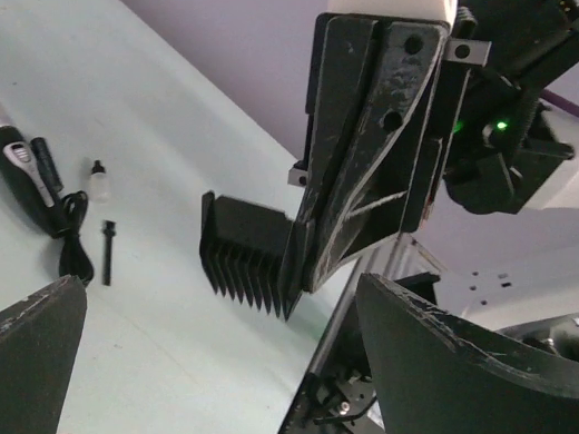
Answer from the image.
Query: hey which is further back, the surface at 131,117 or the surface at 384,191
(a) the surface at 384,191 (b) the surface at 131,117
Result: b
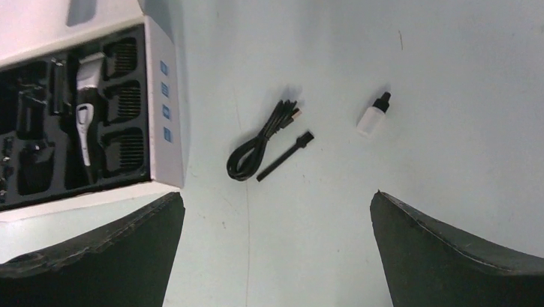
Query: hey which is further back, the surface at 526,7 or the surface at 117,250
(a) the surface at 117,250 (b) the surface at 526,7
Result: b
